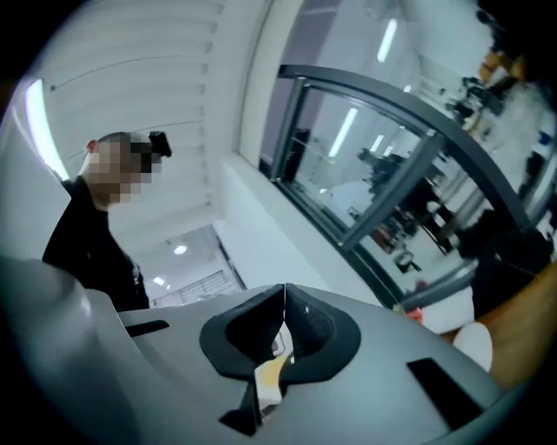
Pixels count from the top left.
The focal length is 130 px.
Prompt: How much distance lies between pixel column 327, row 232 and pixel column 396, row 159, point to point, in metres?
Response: Roughly 0.604 m in a straight line.

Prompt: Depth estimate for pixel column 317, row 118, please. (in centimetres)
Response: About 73.8 cm from the camera.

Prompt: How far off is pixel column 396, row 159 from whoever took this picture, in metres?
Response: Depth: 0.496 m.

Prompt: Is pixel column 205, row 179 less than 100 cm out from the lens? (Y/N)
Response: N

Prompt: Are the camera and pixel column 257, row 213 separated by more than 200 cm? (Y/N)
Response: N

